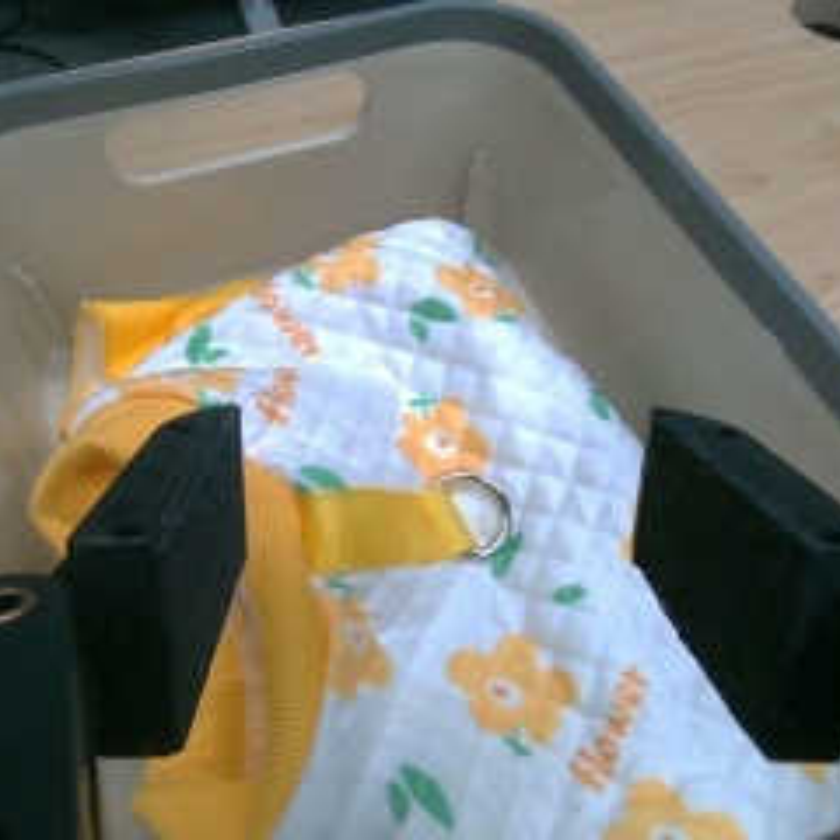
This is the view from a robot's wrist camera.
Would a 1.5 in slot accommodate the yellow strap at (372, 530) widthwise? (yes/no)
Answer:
Yes
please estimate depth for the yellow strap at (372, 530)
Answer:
It's about 18.1 cm away.
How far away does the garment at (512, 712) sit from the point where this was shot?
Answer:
17.4 cm from the camera.
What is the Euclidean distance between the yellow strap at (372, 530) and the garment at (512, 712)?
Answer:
Estimated: 5.3 cm.
